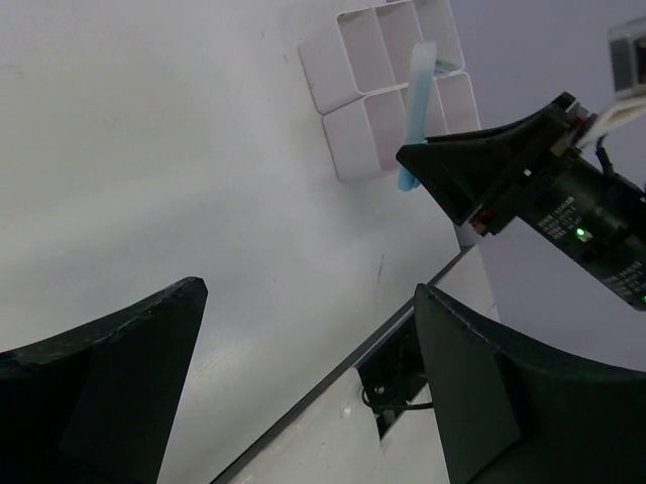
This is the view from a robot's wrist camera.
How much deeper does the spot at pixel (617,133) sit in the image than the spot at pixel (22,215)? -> 0.260 m
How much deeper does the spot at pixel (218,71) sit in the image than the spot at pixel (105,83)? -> 0.077 m
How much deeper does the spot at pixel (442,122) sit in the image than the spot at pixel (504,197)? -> 0.228 m
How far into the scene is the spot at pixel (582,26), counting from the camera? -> 0.527 m
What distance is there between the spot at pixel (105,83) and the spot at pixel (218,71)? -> 0.117 m
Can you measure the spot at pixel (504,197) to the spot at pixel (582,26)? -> 0.430 m
